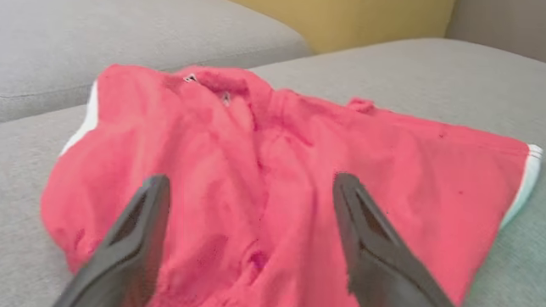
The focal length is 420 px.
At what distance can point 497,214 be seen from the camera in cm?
25.3

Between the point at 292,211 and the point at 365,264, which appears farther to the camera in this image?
the point at 292,211

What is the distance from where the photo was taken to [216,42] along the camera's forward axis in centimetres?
65.0

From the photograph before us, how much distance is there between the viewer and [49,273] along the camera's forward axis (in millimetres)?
200

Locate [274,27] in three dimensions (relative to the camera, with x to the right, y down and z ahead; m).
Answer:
(0.002, -0.230, 0.755)

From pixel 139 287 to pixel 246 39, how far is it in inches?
25.27

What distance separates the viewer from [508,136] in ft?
1.096

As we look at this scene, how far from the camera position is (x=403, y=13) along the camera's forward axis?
76.9 cm

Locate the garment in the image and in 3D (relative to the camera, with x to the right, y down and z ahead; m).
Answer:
[251, 173], at (-0.013, 0.012, 0.242)

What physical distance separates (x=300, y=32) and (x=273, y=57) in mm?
165

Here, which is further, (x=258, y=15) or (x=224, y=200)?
(x=258, y=15)

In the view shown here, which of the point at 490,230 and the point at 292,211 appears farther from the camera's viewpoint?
the point at 490,230

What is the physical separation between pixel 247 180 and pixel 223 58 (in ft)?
1.420

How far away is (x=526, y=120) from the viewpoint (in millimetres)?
395

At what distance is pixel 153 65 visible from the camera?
0.578 metres

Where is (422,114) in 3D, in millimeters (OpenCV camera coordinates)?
(135, -36, 381)

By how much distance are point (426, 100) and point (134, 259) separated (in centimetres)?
38.5

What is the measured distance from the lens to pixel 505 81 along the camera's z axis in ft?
1.586
